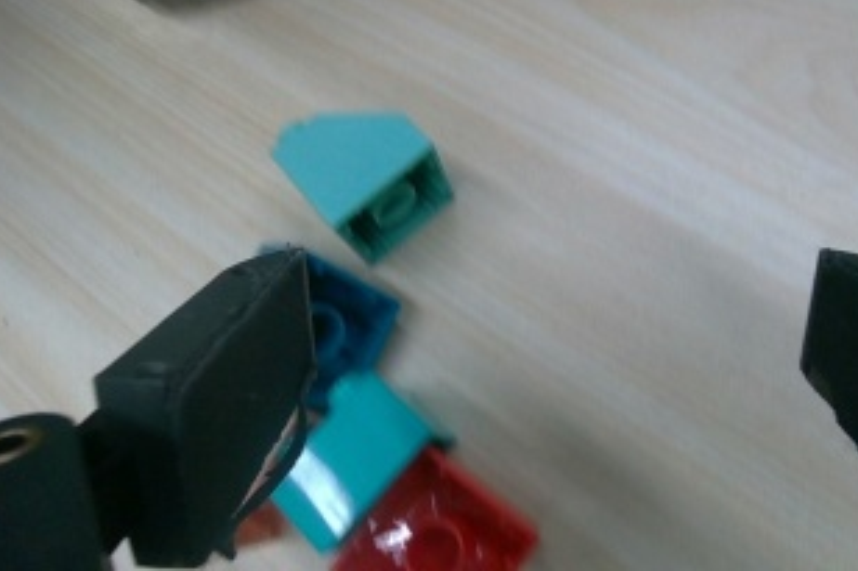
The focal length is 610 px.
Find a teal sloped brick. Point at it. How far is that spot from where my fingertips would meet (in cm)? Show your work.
Where the fingertips would meet: at (553, 271), depth: about 11.2 cm
Teal sloped brick: at (366, 182), depth: about 14.6 cm
Ahead = object depth - fingertip depth = 14.6 - 11.2 = 3.4 cm
Right of the fingertips: about -4.2 cm
Down from the fingertips: about -1.9 cm
Straight-line distance = sqrt(ahead^2 + right^2 + down^2) = sqrt(3.4^2 + (-4.2)^2 + (-1.9)^2) = 5.7 cm
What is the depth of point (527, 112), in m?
0.18
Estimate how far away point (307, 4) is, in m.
0.21
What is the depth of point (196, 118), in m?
0.20
